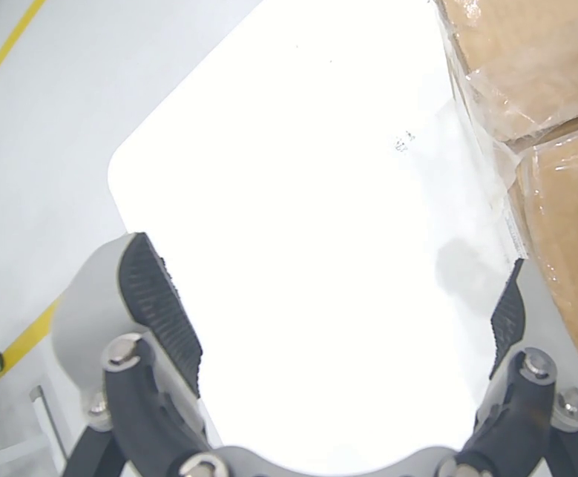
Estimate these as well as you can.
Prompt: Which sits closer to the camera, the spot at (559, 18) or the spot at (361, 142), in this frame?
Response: The spot at (559, 18).

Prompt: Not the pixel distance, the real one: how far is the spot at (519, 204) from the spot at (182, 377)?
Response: 181 millimeters.

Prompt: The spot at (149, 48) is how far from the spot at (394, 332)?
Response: 1545 millimeters.

